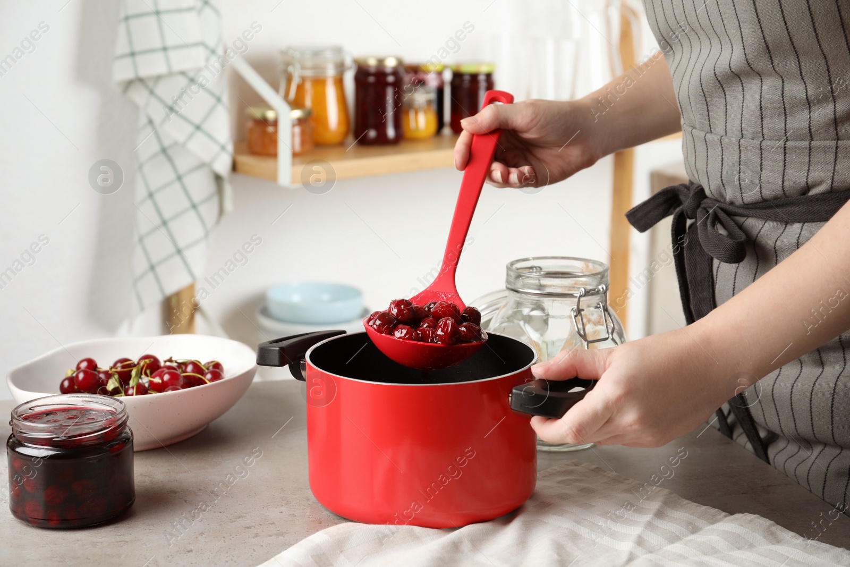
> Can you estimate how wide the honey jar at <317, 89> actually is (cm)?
Roughly 9.3 cm
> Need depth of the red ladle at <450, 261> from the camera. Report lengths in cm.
Roughly 111.5 cm
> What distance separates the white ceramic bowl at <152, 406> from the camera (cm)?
Roughly 109.1 cm
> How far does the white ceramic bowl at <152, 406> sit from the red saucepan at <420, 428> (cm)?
Roughly 28.0 cm
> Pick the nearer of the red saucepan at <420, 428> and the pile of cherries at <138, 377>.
The red saucepan
